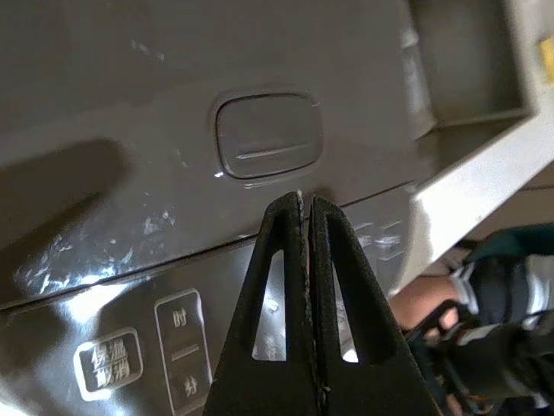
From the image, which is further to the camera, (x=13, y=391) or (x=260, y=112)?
(x=260, y=112)

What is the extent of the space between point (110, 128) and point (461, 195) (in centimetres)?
66.8

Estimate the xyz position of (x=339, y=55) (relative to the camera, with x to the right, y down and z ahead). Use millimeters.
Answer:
(30, -75, 251)

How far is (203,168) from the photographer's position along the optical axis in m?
0.195

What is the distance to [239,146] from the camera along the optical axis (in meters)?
0.208

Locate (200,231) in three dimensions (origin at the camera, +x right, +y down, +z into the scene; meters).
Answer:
(-0.031, 0.009, 0.194)

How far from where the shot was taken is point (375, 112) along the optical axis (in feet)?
0.893

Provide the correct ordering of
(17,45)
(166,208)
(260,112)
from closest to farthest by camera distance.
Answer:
1. (17,45)
2. (166,208)
3. (260,112)

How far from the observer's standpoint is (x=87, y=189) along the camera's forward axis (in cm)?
16.3

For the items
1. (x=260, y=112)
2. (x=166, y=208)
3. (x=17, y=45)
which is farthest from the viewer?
(x=260, y=112)

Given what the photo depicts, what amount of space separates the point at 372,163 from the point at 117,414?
0.177 meters

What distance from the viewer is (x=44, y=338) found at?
15.5cm

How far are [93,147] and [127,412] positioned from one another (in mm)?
95

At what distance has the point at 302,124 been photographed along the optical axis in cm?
23.4

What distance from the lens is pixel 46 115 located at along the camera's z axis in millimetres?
155

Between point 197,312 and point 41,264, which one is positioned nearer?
point 41,264

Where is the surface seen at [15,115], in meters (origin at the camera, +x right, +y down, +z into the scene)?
(-0.081, -0.029, 0.150)

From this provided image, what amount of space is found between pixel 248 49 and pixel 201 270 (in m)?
0.095

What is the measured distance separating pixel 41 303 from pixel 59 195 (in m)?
0.036

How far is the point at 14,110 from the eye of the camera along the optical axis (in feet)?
0.490

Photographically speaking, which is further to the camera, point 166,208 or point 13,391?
point 166,208

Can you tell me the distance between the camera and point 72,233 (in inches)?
6.32
